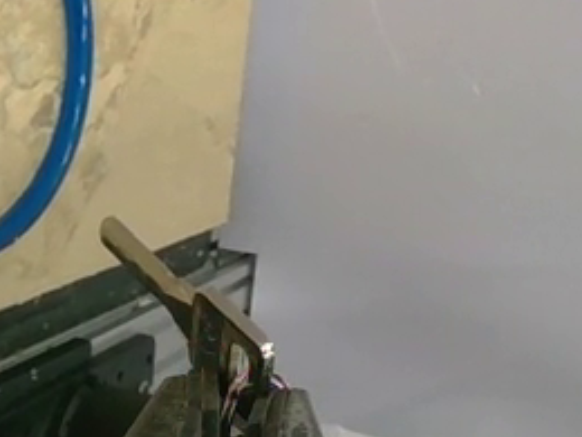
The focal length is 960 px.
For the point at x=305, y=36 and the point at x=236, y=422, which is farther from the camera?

The point at x=305, y=36.

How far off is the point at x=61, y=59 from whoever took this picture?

48.2 cm.

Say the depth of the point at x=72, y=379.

52.3 cm.

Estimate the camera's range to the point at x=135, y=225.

59.8 cm.

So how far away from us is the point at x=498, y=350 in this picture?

73.2 cm.

